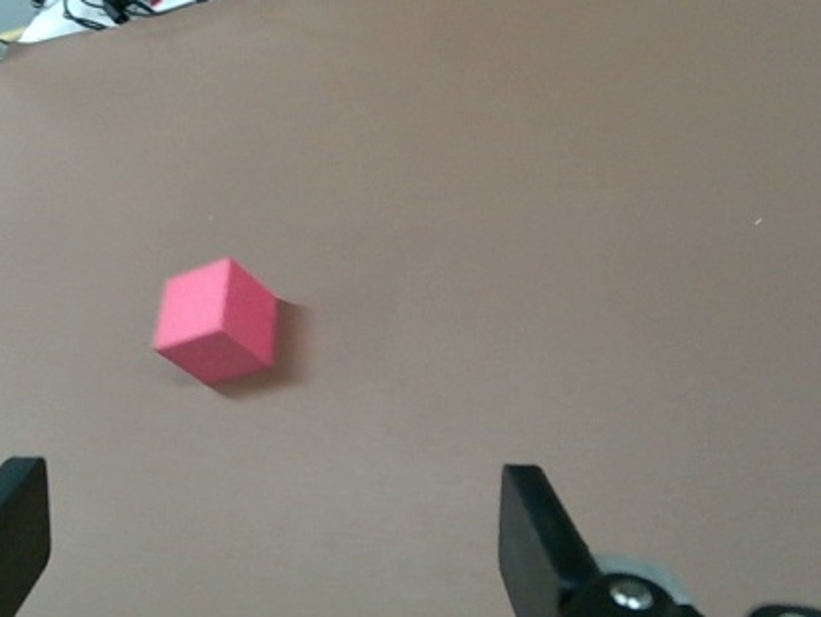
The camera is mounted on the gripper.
The separation between the fingertips and the red cube measures 352mm.
